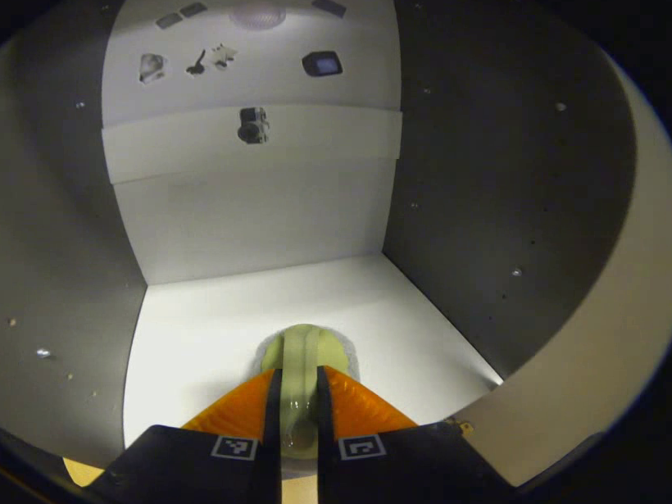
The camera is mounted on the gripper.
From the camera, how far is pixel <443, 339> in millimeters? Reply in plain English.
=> Pixel <443, 339> appears at a camera distance of 254 mm.
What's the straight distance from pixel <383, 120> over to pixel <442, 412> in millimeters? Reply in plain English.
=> The vector from pixel <383, 120> to pixel <442, 412> has a length of 371 mm.
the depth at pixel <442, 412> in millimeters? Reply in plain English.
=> Pixel <442, 412> sits 175 mm from the camera.
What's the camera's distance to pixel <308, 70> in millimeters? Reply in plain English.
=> In this image, the depth of pixel <308, 70> is roughly 235 mm.
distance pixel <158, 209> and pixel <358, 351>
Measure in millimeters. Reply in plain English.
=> The distance of pixel <158, 209> from pixel <358, 351> is about 280 mm.
